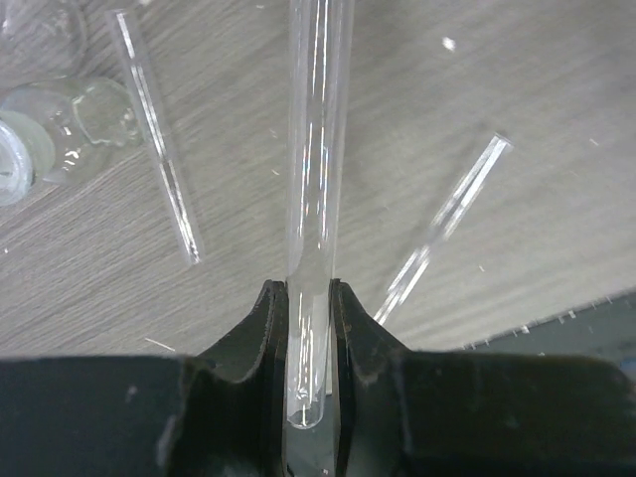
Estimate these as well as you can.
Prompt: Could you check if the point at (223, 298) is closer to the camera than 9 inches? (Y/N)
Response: N.

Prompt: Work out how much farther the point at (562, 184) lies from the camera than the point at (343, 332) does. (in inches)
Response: 5.1

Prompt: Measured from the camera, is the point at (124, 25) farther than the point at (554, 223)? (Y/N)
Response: N.

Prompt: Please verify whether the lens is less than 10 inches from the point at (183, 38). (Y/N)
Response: Y.

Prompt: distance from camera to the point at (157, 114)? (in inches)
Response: 8.7

